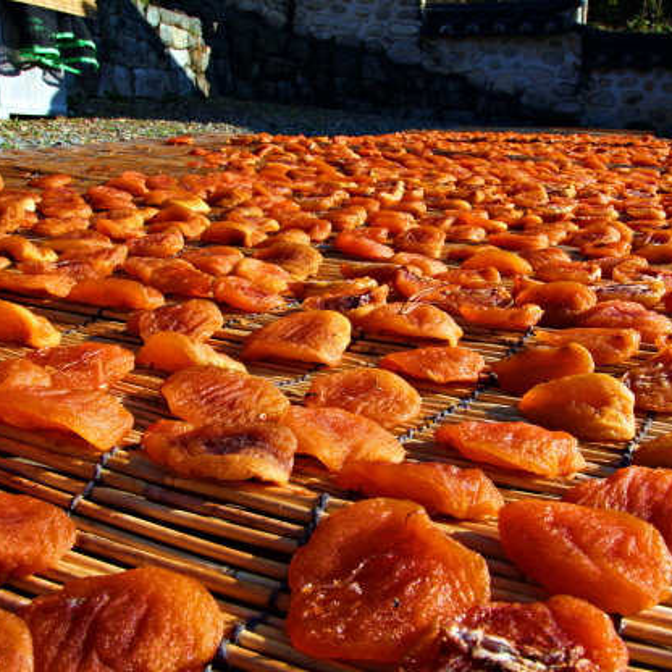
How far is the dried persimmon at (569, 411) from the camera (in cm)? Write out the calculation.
Opposite edges: (518, 407), (634, 407)
Physical span ~ 5.9 cm
Span in pixels = 634 - 518 = 116 px
Focal length ~ 760 px
Distance from the camera = focal length * physical span / span in pixels = 760 * 5.9 / 116 = 38.7 cm
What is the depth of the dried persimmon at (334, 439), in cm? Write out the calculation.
Opposite edges: (279, 419), (402, 460)
Physical span ~ 5.8 cm
Span in pixels = sqrt((402 - 279)**2 + (460 - 419)**2) = 130 px
Distance from the camera = focal length * physical span / span in pixels = 760 * 5.8 / 130 = 33.9 cm
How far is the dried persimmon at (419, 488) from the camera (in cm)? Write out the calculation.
Opposite edges: (337, 473), (503, 500)
Physical span ~ 6.7 cm
Span in pixels = sqrt((503 - 337)**2 + (500 - 473)**2) = 168 px
Distance from the camera = focal length * physical span / span in pixels = 760 * 6.7 / 168 = 30.3 cm
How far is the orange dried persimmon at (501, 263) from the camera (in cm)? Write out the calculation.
Opposite edges: (465, 260), (532, 272)
Physical span ~ 6.0 cm
Span in pixels = sqrt((532 - 465)**2 + (272 - 260)**2) = 68 px
Distance from the camera = focal length * physical span / span in pixels = 760 * 6.0 / 68 = 67.1 cm
